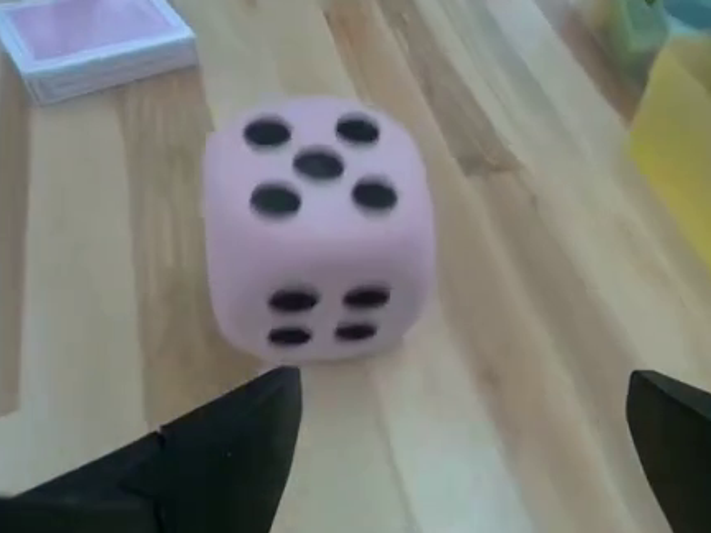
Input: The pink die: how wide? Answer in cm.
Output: around 7.7cm
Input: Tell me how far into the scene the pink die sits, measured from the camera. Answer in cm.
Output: around 17.4cm
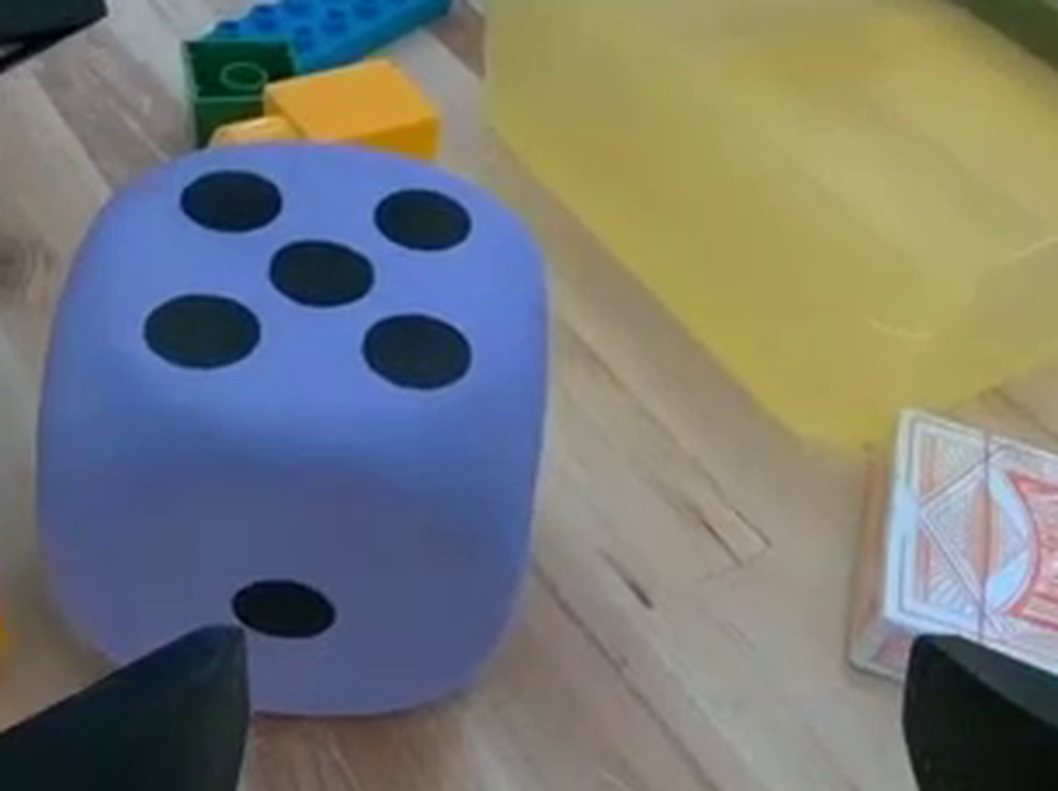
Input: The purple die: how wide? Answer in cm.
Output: around 7.5cm
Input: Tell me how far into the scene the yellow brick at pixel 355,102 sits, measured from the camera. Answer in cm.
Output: around 30.2cm
